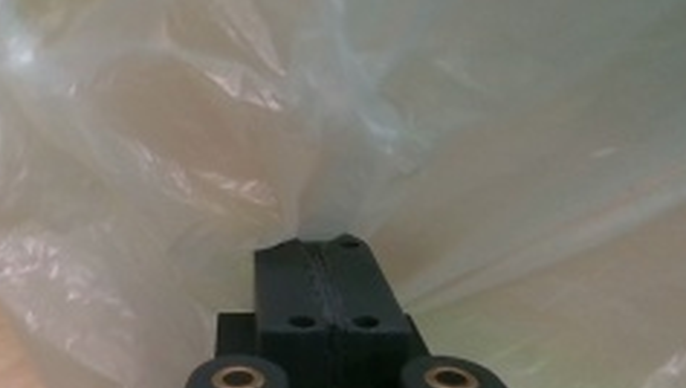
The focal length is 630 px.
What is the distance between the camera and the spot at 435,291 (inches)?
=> 6.7 in or so.
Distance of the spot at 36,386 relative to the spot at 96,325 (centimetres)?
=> Somewhere around 2.0 cm.
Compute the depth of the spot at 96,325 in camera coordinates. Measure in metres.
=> 0.144 m, roughly.
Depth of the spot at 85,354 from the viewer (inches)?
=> That's 5.4 in.
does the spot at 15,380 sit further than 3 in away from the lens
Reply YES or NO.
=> YES
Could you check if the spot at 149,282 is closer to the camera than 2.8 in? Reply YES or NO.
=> NO
